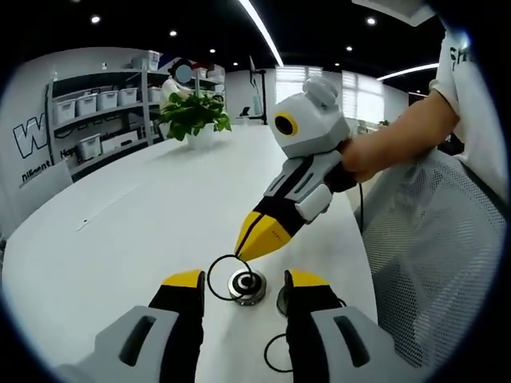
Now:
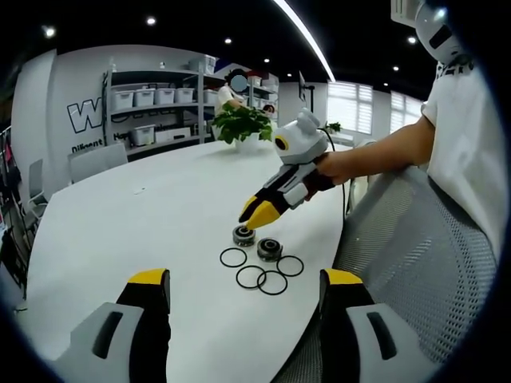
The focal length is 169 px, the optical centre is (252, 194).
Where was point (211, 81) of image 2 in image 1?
[155, 79]
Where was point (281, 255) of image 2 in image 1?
hidden
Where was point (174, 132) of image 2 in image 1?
[121, 139]
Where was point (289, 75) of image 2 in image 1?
[235, 64]
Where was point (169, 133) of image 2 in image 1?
[116, 140]
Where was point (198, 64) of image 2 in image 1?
[141, 61]
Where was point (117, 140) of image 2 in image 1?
[64, 157]
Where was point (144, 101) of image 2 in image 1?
[86, 109]
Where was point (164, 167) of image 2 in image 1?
[109, 182]
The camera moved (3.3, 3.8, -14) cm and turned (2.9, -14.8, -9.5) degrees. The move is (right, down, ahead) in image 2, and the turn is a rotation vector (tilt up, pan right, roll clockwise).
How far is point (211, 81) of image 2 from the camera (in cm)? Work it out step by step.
Same point in image 1: (155, 79)
Lens distortion: too large to triangulate
Estimated depth: about 257.7 cm
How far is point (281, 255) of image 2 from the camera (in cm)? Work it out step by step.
Same point in image 1: hidden, so can't triangulate
Estimated depth: about 27.1 cm
